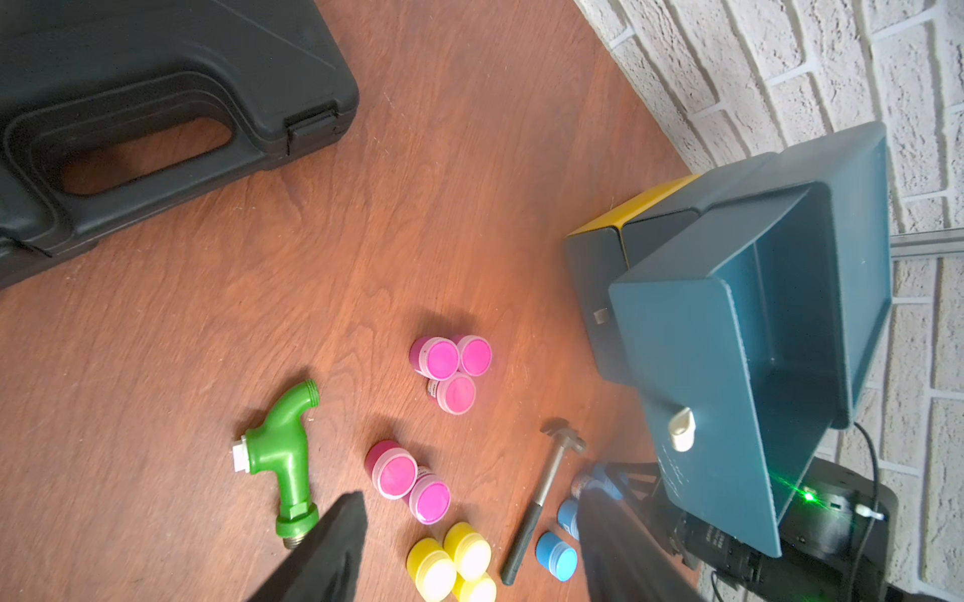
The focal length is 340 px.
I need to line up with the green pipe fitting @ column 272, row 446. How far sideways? left by 13.4 centimetres
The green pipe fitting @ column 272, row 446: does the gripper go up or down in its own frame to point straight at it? down
